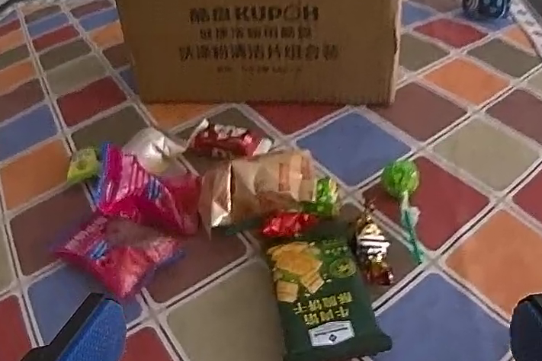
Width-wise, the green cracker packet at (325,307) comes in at 1.8in.
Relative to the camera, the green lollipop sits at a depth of 11.8in.
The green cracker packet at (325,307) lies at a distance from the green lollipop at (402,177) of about 4.3in.
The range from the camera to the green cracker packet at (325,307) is 8.9in.
